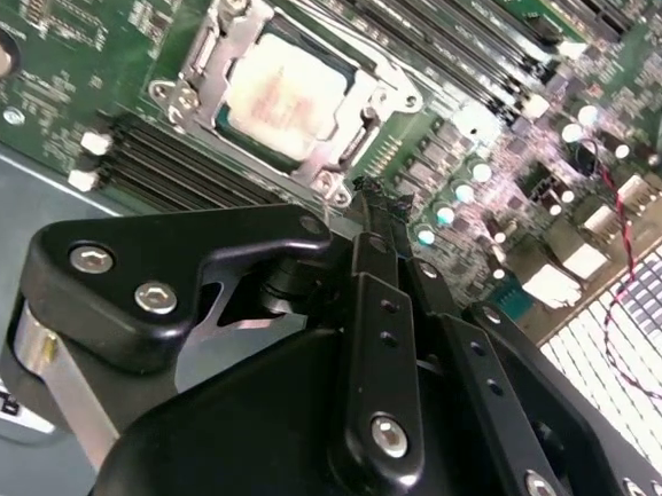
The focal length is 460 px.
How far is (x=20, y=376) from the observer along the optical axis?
0.267 feet

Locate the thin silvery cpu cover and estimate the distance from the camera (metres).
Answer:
[371, 75], 0.186 metres

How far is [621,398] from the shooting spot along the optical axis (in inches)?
6.78

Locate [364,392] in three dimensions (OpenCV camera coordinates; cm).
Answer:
(0.5, 2.1, 6.7)

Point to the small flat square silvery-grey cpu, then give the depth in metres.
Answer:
(288, 88), 0.187 metres

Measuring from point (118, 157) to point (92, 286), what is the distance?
16.0cm

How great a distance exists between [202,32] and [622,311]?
0.209m

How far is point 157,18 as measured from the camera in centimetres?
18.3

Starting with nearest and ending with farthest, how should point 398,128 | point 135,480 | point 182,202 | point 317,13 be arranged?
point 135,480
point 317,13
point 398,128
point 182,202

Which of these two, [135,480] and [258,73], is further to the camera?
[258,73]

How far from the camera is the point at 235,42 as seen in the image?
0.180 m

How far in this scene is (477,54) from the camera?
18.3cm

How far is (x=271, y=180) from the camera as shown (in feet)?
0.717

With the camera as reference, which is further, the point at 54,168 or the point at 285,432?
the point at 54,168

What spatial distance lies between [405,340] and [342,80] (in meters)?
0.132

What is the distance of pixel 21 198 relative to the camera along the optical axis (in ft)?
0.653

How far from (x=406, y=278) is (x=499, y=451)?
5.6 centimetres

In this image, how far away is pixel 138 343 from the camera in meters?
0.067

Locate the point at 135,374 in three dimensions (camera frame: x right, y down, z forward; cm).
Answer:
(-3.0, 2.0, 7.1)
